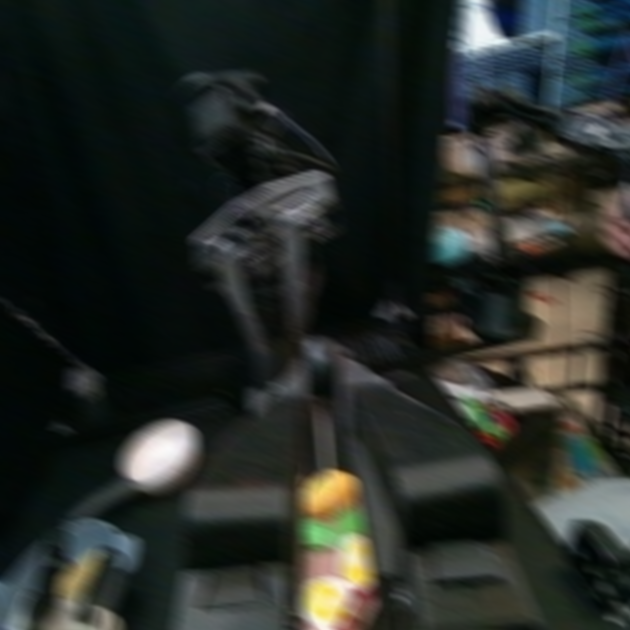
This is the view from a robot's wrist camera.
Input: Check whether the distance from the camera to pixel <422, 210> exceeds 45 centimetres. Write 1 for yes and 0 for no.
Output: 1
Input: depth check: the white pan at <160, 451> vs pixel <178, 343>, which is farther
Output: pixel <178, 343>
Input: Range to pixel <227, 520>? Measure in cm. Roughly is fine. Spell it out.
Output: seven centimetres
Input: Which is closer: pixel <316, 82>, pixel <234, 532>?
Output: pixel <234, 532>
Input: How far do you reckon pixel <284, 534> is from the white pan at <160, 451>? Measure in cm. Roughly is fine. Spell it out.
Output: sixty centimetres
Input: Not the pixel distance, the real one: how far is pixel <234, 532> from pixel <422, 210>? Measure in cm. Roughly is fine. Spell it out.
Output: eighty-four centimetres
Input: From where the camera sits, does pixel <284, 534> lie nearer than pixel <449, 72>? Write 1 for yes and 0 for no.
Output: 1
